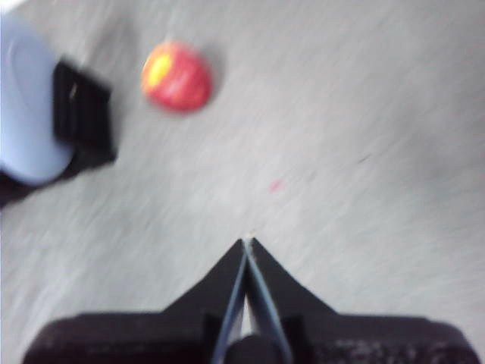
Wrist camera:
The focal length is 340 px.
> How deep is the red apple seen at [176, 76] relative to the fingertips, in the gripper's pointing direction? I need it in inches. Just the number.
10
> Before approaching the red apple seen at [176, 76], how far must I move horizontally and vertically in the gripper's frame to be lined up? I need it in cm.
left 7, up 5
